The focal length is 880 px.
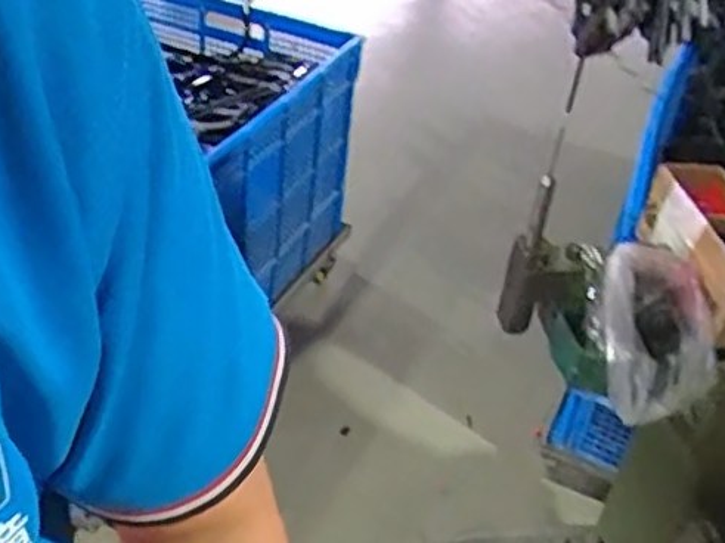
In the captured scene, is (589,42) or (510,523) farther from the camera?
(510,523)

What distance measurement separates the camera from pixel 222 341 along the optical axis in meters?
0.29

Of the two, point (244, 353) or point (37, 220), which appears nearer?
point (37, 220)

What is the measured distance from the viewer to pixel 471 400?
2.06 m

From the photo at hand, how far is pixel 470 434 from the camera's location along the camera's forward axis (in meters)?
1.87

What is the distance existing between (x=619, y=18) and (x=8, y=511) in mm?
609

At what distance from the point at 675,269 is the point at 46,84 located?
0.85m

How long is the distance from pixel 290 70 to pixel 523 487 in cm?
101.1

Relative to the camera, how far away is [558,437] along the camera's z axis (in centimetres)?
172.1

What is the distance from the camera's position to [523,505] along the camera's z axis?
1.73 metres

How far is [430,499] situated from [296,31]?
102.7 cm

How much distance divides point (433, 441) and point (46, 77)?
1738 millimetres

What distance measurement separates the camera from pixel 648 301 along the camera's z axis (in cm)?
99.7

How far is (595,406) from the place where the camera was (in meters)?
1.59

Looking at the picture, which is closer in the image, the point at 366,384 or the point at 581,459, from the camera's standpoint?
the point at 581,459

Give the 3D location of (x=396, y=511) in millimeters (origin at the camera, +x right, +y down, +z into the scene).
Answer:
(67, 479, 1767)

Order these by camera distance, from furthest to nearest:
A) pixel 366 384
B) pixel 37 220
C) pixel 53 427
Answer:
pixel 366 384, pixel 53 427, pixel 37 220

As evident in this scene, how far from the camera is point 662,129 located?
1910mm

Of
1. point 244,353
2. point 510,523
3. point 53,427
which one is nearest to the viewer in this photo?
point 53,427

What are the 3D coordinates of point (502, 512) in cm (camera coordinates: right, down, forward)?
(26.9, 46.4, 171.3)

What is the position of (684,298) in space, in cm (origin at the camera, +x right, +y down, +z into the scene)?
(33.5, 2.8, 93.8)

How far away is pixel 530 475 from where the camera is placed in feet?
5.85

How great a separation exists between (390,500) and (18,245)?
1646mm
